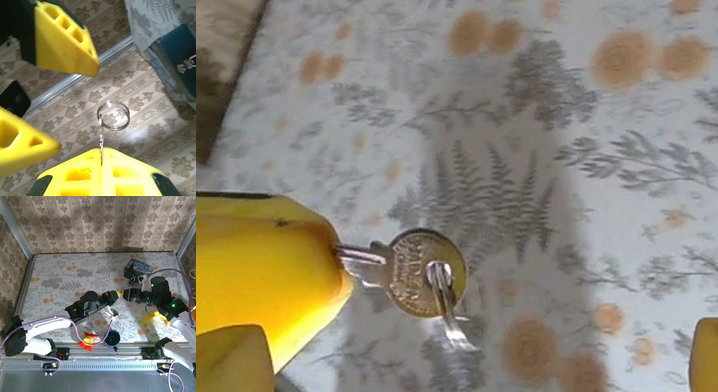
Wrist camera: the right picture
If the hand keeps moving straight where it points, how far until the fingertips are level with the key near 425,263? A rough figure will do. 2 centimeters
